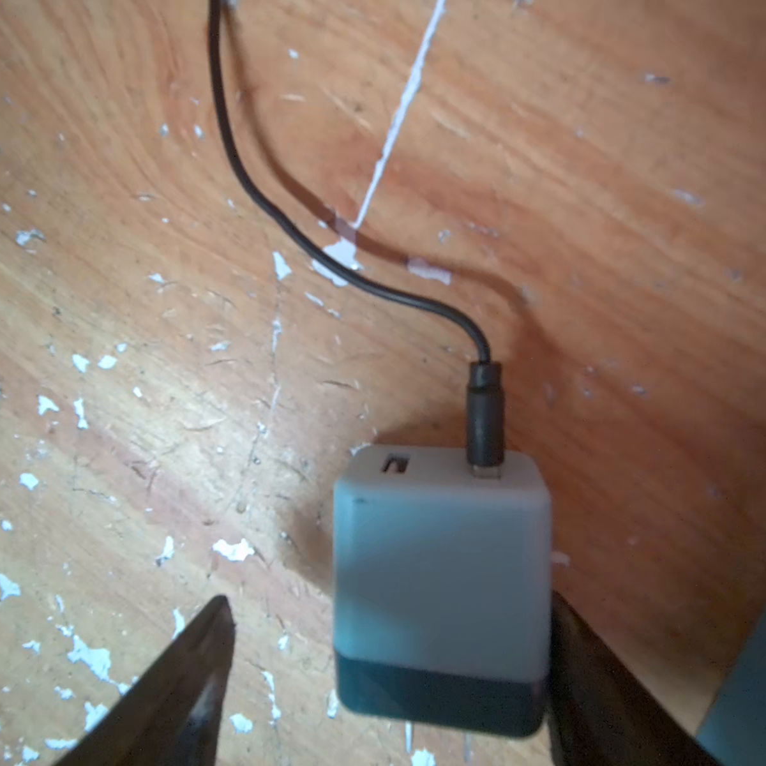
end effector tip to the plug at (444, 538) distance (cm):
3.0
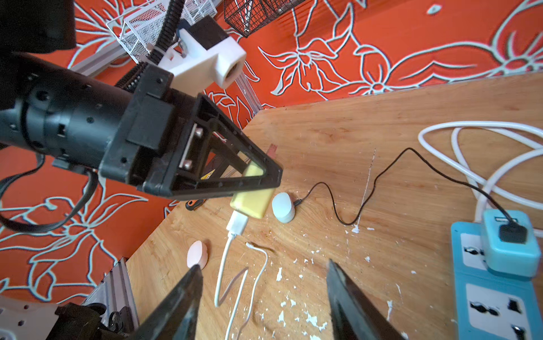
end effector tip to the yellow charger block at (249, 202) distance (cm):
6.4
